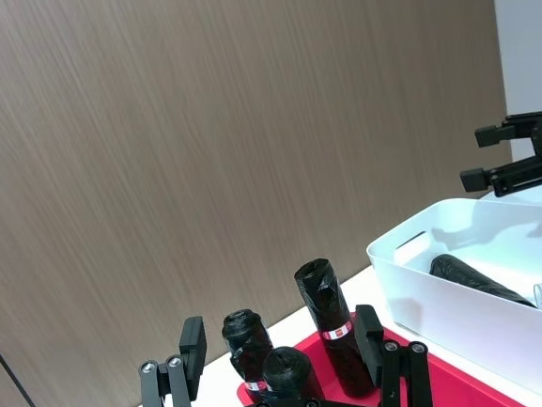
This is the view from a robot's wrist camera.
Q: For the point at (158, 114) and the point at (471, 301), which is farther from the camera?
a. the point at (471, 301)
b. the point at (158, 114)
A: b
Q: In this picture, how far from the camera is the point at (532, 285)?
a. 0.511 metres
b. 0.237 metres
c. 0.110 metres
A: a
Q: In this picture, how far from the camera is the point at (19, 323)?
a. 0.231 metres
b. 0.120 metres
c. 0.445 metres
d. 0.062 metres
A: c
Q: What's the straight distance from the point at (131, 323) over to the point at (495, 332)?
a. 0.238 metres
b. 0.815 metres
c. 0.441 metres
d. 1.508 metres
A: c
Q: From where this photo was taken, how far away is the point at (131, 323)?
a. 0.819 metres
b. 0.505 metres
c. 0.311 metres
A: b
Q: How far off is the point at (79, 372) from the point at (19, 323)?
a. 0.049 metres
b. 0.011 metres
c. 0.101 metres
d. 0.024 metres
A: c
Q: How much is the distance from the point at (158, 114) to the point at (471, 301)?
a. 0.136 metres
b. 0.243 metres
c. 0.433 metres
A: c
